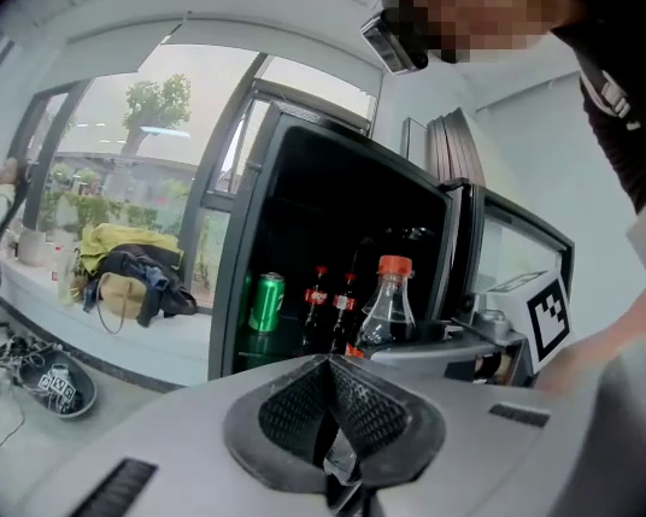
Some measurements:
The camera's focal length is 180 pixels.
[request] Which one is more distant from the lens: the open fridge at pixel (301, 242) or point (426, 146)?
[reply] Point (426, 146)
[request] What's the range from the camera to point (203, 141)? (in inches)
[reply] Approximately 35 inches
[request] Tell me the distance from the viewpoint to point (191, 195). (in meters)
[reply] Approximately 0.83 meters
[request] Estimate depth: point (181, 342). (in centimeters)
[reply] Approximately 64 centimeters
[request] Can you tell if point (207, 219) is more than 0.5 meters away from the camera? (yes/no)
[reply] Yes
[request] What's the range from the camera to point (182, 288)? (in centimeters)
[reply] Approximately 79 centimeters
